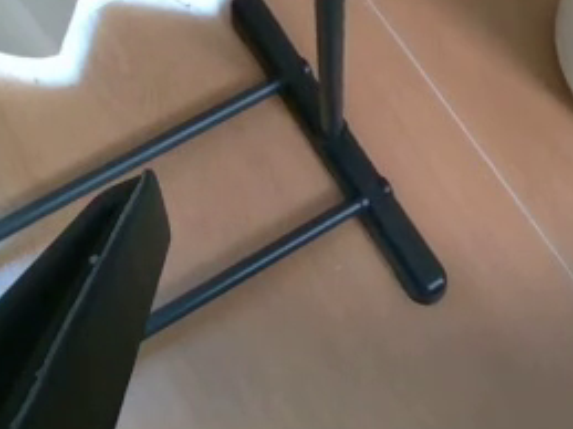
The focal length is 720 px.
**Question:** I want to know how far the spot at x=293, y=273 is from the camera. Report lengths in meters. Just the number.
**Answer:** 0.767

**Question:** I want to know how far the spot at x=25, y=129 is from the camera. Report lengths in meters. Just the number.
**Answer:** 0.846

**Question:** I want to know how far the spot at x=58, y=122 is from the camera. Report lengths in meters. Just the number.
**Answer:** 0.846

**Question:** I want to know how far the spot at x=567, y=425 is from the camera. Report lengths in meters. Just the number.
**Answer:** 0.692

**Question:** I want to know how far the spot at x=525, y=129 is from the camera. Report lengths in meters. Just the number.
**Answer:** 0.805

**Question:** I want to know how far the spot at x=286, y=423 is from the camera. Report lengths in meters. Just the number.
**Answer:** 0.715

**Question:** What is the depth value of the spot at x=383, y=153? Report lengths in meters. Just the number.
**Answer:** 0.806

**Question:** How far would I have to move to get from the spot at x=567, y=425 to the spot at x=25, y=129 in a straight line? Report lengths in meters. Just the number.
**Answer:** 0.660

